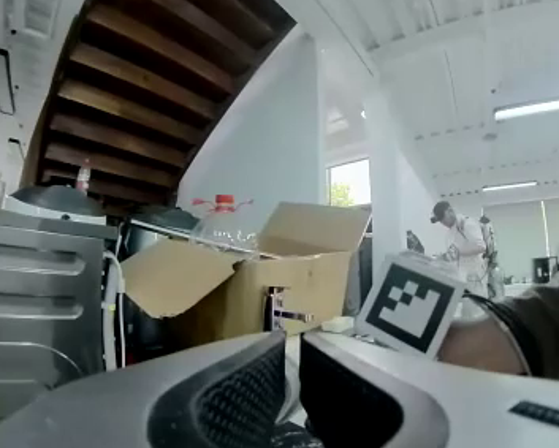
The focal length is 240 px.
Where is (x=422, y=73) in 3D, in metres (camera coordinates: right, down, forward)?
(1.462, -1.559, 1.990)

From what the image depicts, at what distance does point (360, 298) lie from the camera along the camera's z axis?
181.0cm

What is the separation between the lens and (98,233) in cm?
46.9

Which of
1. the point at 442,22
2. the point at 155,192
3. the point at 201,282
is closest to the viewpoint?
the point at 201,282

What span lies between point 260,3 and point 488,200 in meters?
6.695

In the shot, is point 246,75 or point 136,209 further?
point 246,75

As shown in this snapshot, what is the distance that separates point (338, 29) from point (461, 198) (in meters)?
5.969

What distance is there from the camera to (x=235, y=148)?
194.5 cm

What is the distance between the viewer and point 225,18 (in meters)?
1.371

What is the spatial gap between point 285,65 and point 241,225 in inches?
60.27

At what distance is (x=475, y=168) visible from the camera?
4.072 metres

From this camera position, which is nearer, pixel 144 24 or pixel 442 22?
pixel 144 24

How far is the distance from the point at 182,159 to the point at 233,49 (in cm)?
112.4

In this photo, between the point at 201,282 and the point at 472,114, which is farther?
the point at 472,114

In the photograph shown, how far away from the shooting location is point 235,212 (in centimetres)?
84.3

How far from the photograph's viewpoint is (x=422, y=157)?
12.208 feet

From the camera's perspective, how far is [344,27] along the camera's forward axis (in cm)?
142.0

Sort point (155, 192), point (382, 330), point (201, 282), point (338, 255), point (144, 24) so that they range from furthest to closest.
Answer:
1. point (155, 192)
2. point (144, 24)
3. point (338, 255)
4. point (201, 282)
5. point (382, 330)

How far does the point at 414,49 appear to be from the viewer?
5.202 feet

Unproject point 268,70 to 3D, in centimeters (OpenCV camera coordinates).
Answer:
(-10.3, -130.4, 181.9)

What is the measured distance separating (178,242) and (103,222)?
702 millimetres

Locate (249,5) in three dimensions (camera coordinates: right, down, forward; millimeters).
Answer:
(-227, -1540, 1327)

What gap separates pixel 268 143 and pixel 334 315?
1.259 meters
